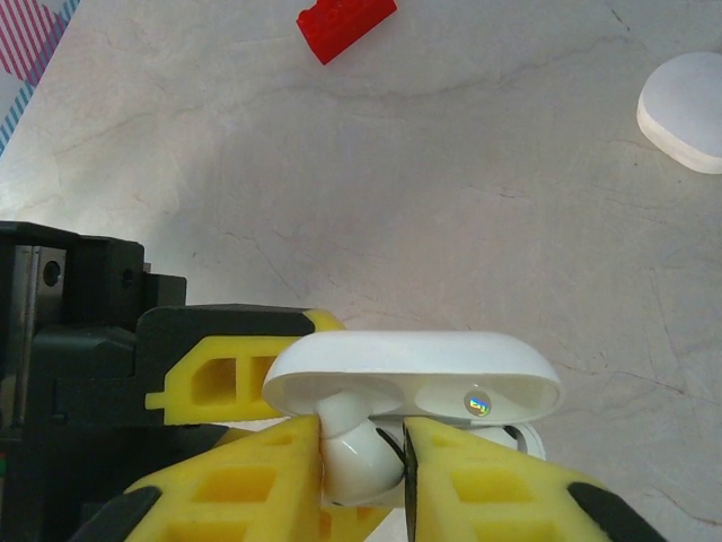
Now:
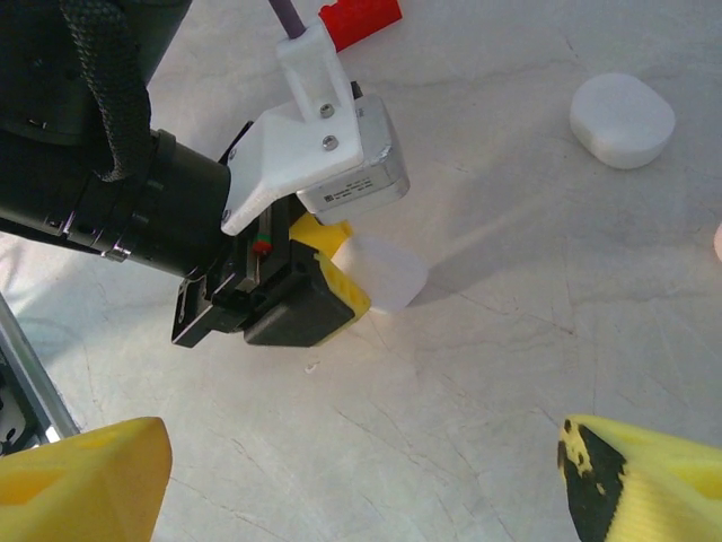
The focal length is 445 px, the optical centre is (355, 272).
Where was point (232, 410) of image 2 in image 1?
hidden
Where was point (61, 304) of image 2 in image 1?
hidden
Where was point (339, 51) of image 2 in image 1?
[325, 64]
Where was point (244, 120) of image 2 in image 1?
[233, 161]
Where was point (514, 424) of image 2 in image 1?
hidden
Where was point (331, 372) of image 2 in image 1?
hidden
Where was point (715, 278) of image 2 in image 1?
out of view
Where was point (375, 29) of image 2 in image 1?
[366, 29]
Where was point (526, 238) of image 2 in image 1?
[603, 275]
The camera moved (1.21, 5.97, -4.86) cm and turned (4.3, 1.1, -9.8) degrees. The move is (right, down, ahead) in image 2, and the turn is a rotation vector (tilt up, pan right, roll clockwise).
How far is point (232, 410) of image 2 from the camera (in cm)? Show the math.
Match in image 1: hidden, so can't triangulate
Estimated depth ≈ 30.4 cm
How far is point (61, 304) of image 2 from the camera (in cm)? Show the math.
Match in image 1: hidden, so can't triangulate
Estimated depth ≈ 39.8 cm
